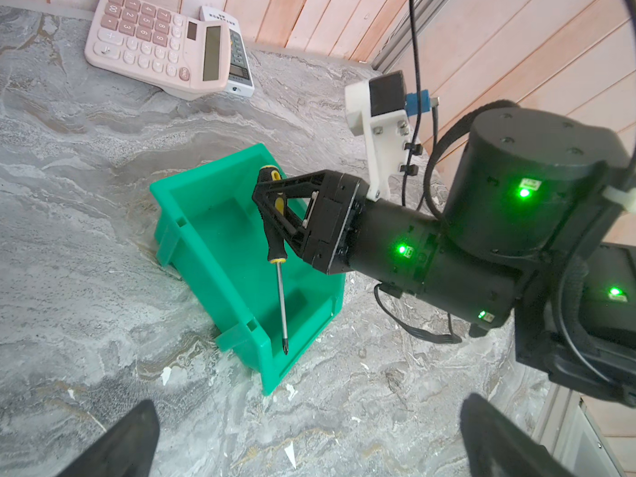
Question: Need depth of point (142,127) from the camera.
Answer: about 318 millimetres

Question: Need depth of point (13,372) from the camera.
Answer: about 201 millimetres

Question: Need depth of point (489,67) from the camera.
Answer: about 579 millimetres

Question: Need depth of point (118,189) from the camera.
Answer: about 282 millimetres

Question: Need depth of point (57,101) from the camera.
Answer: about 281 millimetres

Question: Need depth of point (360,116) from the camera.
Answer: about 222 millimetres

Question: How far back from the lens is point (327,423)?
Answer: about 311 millimetres

